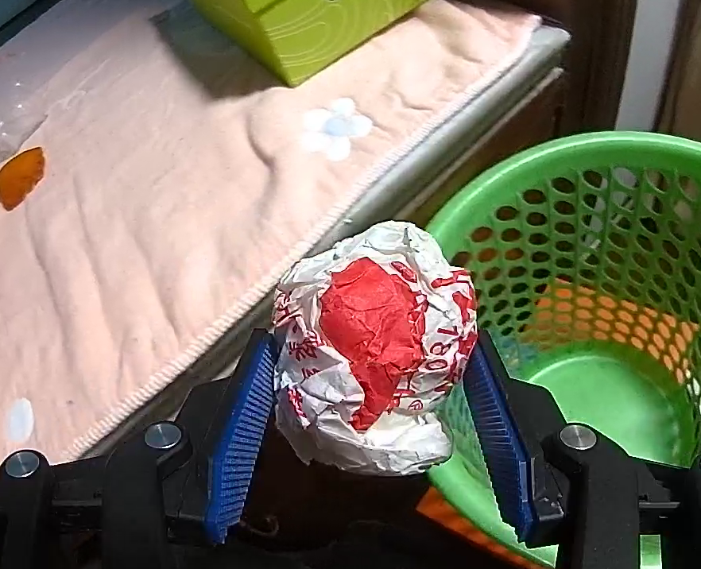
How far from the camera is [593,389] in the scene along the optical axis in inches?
16.61

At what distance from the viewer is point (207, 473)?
0.245 ft

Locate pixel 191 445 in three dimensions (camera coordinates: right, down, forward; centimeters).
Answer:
(-2.8, 2.9, 8.1)

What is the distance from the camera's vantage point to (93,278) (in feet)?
0.789

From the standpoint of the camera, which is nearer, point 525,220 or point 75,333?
point 75,333

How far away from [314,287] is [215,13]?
0.312 m

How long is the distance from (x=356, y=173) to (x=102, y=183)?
17.2 centimetres

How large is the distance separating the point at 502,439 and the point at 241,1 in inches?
10.00

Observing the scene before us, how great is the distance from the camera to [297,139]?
25.6 cm

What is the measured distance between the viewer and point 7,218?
297mm

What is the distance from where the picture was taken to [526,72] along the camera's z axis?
0.864ft

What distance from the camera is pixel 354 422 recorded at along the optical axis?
104 mm

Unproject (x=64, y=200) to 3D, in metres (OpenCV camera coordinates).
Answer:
(-0.193, -0.050, 0.286)

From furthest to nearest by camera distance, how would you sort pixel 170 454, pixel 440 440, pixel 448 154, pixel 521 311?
pixel 521 311
pixel 448 154
pixel 440 440
pixel 170 454

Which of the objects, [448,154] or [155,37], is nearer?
[448,154]

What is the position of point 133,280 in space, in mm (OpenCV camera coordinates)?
(-110, 1, 232)

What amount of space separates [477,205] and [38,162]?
1.050 feet

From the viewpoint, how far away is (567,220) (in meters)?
0.323

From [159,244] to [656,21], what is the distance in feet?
1.856

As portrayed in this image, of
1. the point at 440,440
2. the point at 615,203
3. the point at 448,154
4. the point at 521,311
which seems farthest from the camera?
the point at 521,311

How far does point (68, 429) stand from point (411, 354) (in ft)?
0.588

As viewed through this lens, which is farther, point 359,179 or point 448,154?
point 448,154

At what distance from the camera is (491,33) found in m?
0.266
